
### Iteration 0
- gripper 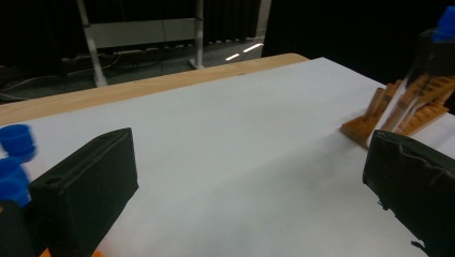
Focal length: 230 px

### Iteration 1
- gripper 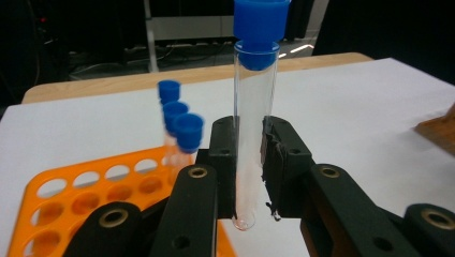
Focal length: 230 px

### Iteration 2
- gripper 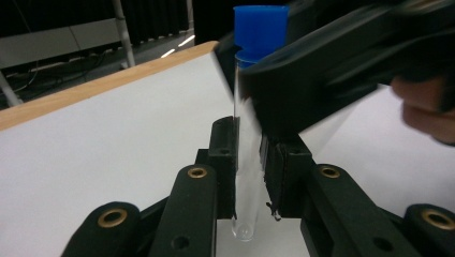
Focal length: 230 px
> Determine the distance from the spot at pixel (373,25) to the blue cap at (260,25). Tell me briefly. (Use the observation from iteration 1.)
About 54.9in, straight-line.
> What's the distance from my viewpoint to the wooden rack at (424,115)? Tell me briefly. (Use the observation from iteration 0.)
It's roughly 15.9in from the lens.
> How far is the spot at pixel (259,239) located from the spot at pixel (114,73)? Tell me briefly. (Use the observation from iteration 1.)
I get 70.4in.
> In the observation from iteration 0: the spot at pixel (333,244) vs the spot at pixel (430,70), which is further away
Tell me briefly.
The spot at pixel (333,244).
